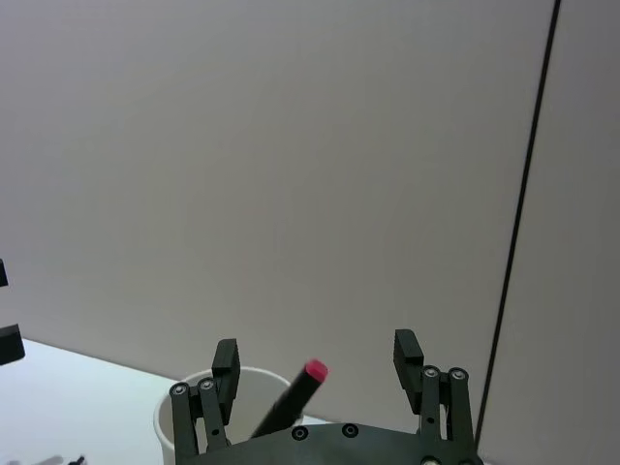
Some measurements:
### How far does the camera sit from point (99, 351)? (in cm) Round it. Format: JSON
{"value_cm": 48}

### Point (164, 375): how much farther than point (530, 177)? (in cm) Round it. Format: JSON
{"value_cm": 17}

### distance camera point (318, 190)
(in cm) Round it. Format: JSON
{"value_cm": 34}

